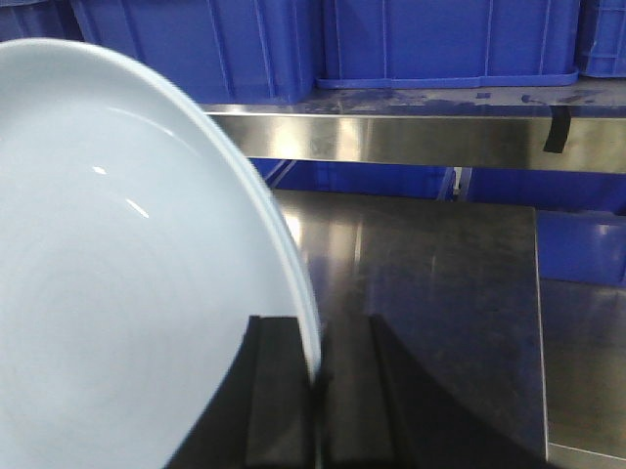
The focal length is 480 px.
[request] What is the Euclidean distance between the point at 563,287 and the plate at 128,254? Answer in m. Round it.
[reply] 1.03 m.
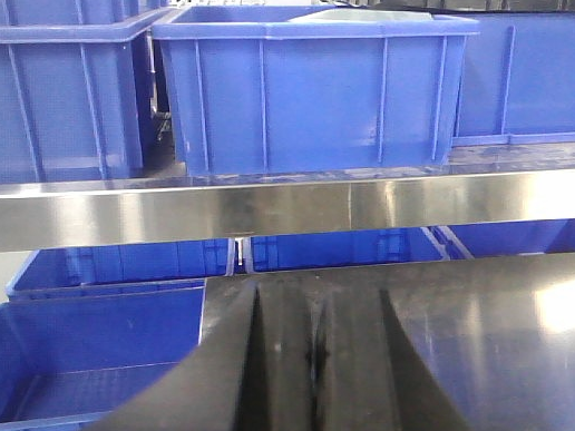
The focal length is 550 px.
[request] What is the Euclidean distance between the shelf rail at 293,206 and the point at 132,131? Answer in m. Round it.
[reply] 0.20 m.
